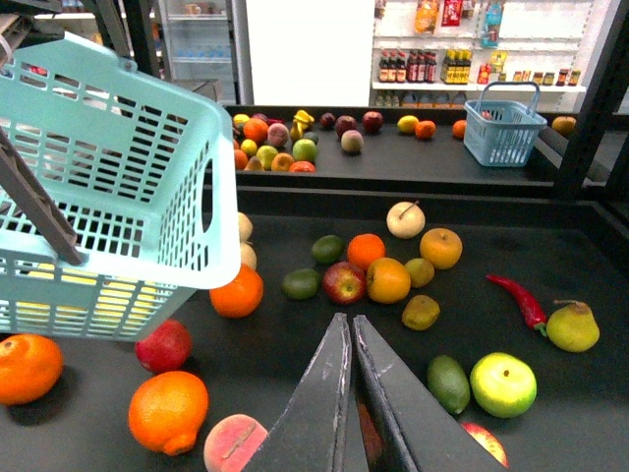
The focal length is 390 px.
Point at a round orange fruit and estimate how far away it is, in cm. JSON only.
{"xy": [387, 274], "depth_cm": 72.3}
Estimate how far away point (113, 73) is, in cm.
44.7
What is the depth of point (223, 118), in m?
0.491
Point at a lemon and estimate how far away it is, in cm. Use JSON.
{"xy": [407, 123], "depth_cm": 168.2}
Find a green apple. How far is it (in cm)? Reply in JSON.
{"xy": [503, 383], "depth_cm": 52.8}
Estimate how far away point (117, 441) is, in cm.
52.1
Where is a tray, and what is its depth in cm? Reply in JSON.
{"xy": [575, 395], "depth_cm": 57.1}
